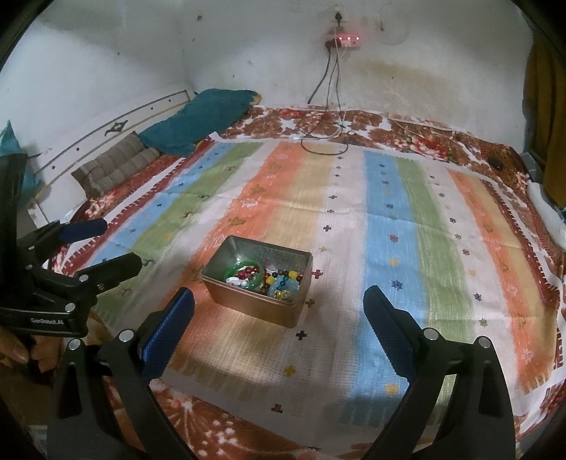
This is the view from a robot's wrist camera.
Seen from the camera, which is farther off, point [359, 66] or point [247, 254]? Point [359, 66]
Let me know the depth of point [395, 79]. 75.9 cm
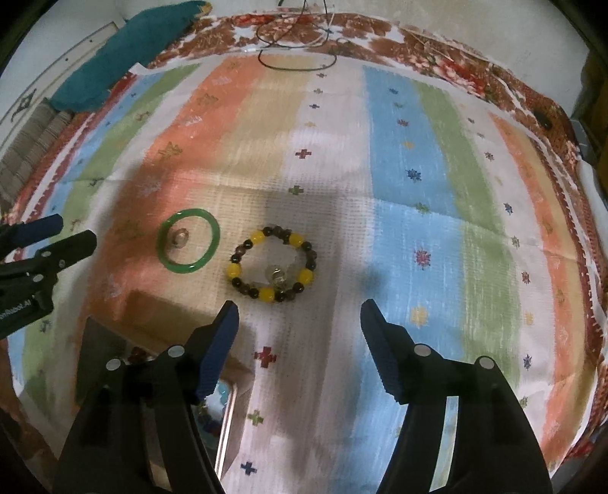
Seen from the camera, which is farther off, point [427, 123] or point [475, 357]? Point [427, 123]
Let me know the depth of point [116, 292]. 19.1 cm
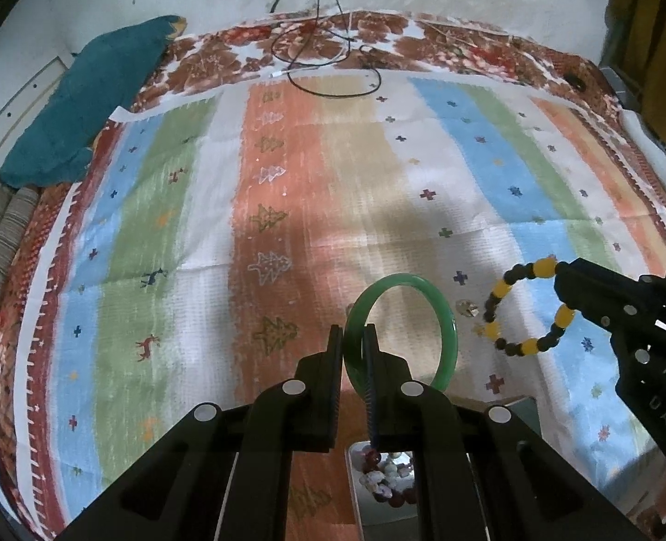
Seen from the camera, which is farther off, point [306, 196] or point [183, 99]? Point [183, 99]
Let me know the depth of point [204, 122]. 40.9 cm
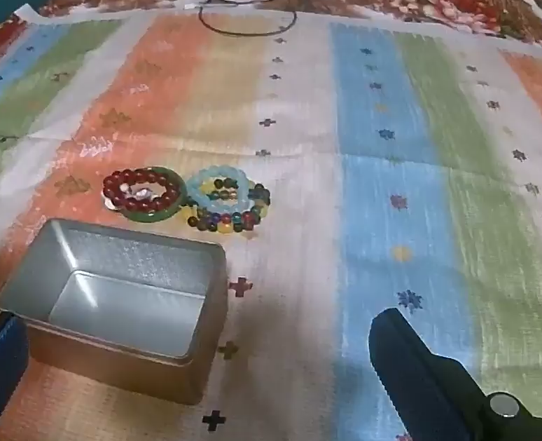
Seen from the camera, which is farther off, point [356, 137] or point [320, 388]? Point [356, 137]
Let me know the depth of point [398, 104]. 54.4 cm
